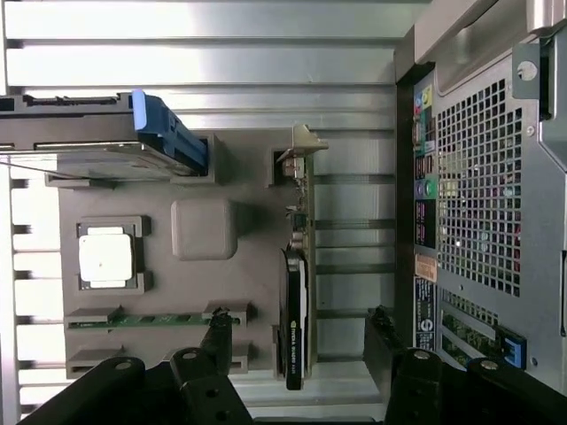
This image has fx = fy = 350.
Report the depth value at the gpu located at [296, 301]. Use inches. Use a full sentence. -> The gpu located at [296, 301] sits 8.9 in from the camera.
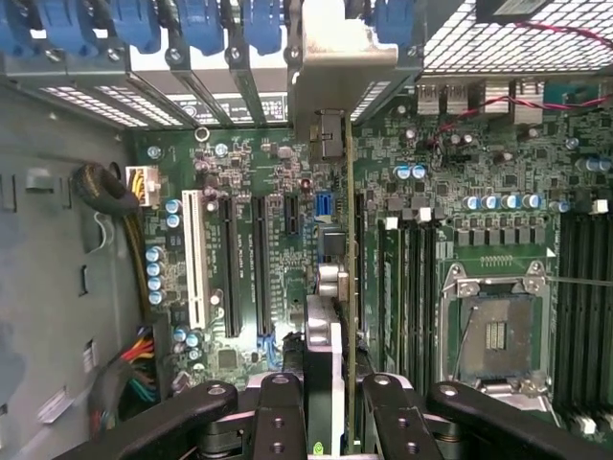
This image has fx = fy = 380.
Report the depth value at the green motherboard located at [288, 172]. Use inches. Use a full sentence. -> The green motherboard located at [288, 172] sits 9.5 in from the camera.
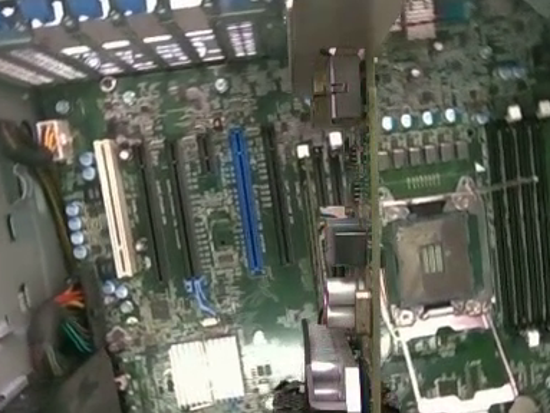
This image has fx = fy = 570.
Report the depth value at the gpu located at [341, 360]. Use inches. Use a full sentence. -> The gpu located at [341, 360] sits 5.1 in from the camera.
